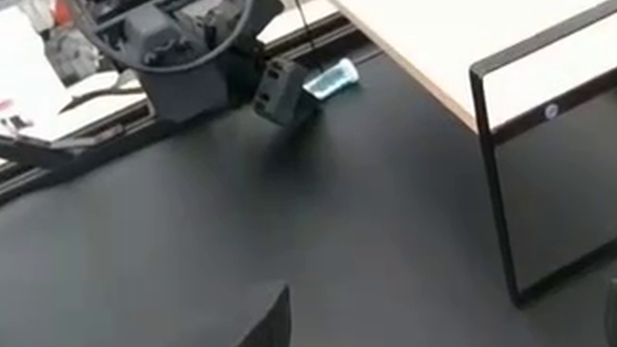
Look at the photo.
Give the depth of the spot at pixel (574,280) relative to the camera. roughly 37.0 cm
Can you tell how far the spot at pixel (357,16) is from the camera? roughly 43.3 cm
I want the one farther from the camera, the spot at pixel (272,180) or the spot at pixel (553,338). the spot at pixel (272,180)
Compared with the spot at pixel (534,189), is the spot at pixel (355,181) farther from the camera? yes
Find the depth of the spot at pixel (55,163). roughly 69.3 cm
